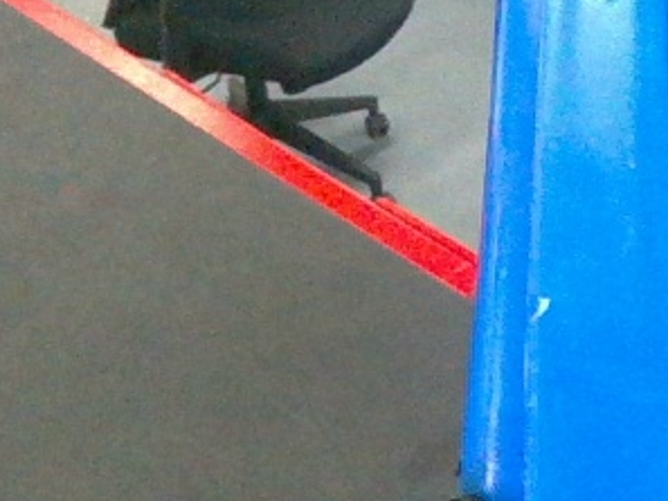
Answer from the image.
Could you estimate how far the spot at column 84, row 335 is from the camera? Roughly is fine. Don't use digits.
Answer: fifty-eight centimetres
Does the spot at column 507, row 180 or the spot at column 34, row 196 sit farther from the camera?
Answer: the spot at column 34, row 196
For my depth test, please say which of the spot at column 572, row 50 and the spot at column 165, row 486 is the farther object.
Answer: the spot at column 165, row 486
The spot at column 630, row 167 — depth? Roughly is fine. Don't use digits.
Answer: ten centimetres
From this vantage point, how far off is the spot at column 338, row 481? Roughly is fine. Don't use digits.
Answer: forty-six centimetres
